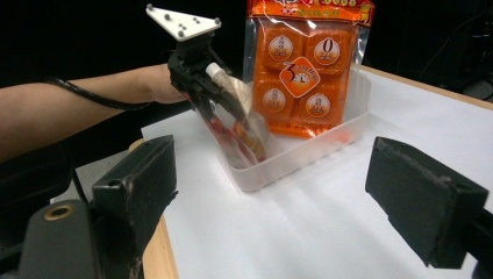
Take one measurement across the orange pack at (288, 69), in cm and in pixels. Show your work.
Actual size ≈ 16.3 cm
Edges: (244, 69), (350, 69)
Size in the image = 350 − 244 = 106 px
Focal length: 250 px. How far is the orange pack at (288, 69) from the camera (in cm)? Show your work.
Depth = focal length × actual size / size in the image = 250 × 16.3 / 106 = 38.4 cm
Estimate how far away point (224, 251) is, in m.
0.284
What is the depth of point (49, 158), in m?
0.469
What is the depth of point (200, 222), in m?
0.324
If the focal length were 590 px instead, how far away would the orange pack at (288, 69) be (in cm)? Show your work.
Depth = focal length × actual size / size in the image = 590 × 16.3 / 106 = 90.7 cm
